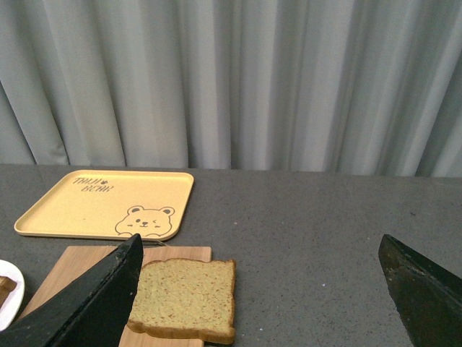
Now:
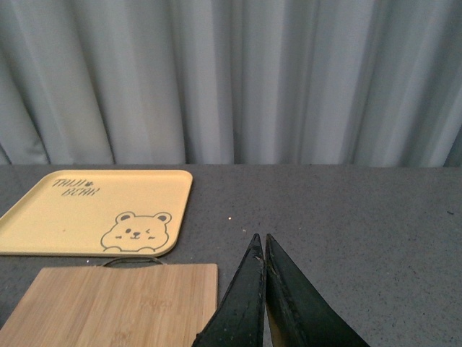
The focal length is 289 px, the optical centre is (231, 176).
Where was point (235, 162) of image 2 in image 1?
[232, 167]
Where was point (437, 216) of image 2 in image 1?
[401, 216]
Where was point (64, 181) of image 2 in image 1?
[83, 179]
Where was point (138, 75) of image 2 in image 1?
[150, 90]
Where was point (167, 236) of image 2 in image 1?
[170, 226]
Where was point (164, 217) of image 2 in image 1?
[168, 211]
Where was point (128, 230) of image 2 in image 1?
[137, 220]
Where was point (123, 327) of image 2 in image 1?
hidden
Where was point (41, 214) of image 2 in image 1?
[64, 205]
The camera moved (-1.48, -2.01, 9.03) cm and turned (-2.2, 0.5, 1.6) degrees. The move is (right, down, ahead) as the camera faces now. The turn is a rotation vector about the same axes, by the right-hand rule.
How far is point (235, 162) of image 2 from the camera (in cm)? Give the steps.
Match in image 1: (232, 167)
Lens distortion: small
Without the rotation = (232, 167) rotated by (2.2, -0.5, -1.6) degrees = (229, 156)
Shift in x = 229 - 235 = -6 px, too small to triangulate
Depth ≈ 68.2 cm
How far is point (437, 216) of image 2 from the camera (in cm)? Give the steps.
Match in image 1: (401, 216)
Lens distortion: small
Without the rotation = (401, 216) rotated by (2.2, -0.5, -1.6) degrees = (398, 200)
Shift in x = 398 - 437 = -39 px
Pixels from centre = 398 - 231 = 167 px
Depth = (focal length × move right - pixels from centre × move ahead) / shift = (289 × (-1.48) - 167 × 9.03) / (-39) = (-427.72 - 1508.01) / (-39) = -1935.73 / (-39) = 49.6 cm
